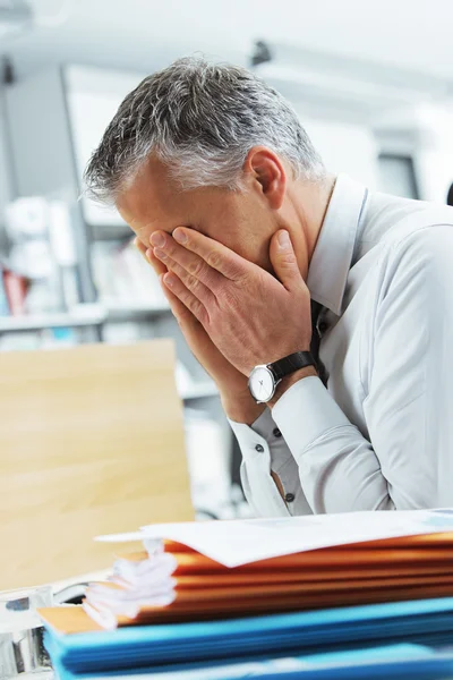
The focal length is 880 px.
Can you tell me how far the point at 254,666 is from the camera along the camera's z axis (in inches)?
13.1

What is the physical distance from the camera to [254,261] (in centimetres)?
104

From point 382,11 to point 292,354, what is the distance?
4.54 m

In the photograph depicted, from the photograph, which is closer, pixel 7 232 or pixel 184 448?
pixel 184 448

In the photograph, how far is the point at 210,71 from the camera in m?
1.01

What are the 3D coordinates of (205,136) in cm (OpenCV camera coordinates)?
(-2, -22, 96)

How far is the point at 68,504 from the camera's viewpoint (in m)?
1.12

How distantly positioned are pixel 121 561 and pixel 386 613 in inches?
5.2

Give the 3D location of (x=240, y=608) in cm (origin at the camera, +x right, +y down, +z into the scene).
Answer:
(1, 11, 37)

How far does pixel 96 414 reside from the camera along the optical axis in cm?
118

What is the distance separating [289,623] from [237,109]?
74cm

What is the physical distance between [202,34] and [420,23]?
1.37 metres

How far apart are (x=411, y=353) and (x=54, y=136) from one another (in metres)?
3.90

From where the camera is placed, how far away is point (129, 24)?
4621 mm

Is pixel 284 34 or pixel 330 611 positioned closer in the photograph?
pixel 330 611

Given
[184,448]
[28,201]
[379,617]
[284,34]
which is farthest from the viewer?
[284,34]

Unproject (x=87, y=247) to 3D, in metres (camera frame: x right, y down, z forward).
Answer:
(-0.68, -0.45, 4.30)

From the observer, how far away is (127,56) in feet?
16.4

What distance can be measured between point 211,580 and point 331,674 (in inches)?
2.5

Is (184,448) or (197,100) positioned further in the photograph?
(184,448)

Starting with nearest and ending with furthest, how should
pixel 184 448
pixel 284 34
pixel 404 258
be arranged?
1. pixel 404 258
2. pixel 184 448
3. pixel 284 34

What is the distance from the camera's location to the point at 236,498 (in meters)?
4.06

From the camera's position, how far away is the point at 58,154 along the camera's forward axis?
4418mm
